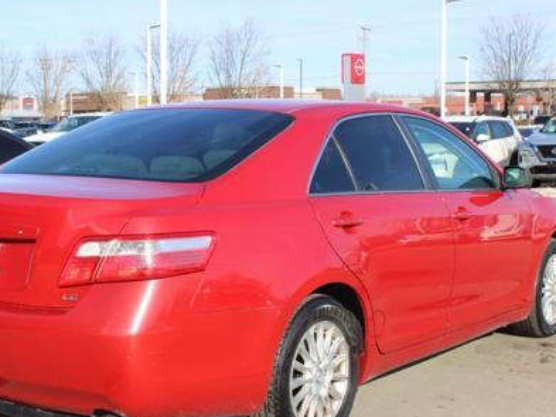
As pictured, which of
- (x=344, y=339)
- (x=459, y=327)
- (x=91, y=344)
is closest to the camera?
(x=91, y=344)

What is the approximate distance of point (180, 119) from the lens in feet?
15.2

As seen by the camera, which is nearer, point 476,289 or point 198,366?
point 198,366

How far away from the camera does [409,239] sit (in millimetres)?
4613

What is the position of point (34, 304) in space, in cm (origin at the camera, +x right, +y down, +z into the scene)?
(-95, 37, 345)

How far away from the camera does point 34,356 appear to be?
3.39 metres

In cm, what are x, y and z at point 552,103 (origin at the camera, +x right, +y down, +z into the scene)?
(1931, -738, 6513)

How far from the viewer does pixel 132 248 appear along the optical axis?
3.37 metres

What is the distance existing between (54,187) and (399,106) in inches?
91.0

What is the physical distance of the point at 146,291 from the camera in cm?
334

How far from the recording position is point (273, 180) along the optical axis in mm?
4000

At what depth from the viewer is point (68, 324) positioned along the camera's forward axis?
10.9 feet

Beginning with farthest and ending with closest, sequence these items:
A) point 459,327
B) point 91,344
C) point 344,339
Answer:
point 459,327 > point 344,339 > point 91,344

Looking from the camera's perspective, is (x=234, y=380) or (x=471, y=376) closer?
(x=234, y=380)

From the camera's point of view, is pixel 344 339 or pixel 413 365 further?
pixel 413 365

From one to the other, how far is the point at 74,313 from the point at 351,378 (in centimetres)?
150

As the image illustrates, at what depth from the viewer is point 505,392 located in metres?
5.11

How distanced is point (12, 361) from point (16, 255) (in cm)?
42

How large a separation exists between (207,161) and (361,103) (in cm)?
120

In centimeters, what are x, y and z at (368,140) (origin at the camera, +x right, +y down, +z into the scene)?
(48, -36, 479)

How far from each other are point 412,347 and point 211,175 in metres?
1.57

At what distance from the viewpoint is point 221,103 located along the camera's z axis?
15.9 feet

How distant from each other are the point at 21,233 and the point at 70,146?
1.16 metres
